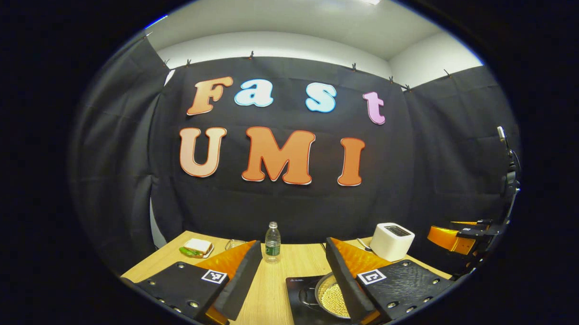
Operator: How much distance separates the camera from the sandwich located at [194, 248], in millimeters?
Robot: 448 millimeters
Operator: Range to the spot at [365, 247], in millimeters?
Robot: 588 millimeters
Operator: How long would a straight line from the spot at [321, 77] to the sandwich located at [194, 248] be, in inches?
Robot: 49.4 inches
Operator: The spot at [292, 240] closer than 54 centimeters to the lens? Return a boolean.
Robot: false
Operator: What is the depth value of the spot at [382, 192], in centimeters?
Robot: 83.8 centimeters
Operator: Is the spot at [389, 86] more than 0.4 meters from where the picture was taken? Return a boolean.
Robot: true
